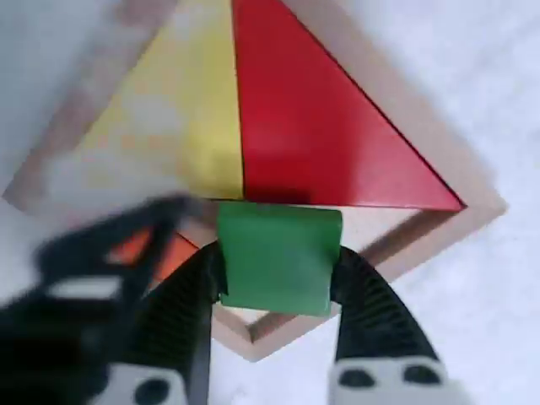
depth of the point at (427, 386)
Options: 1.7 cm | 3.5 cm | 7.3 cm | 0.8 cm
7.3 cm
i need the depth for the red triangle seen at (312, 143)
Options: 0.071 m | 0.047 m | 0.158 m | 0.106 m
0.106 m
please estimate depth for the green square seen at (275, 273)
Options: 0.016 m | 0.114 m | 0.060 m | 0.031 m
0.114 m
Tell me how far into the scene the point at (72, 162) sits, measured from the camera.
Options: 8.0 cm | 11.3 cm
11.3 cm
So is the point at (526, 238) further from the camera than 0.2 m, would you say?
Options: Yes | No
No
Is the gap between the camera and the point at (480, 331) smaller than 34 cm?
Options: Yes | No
Yes
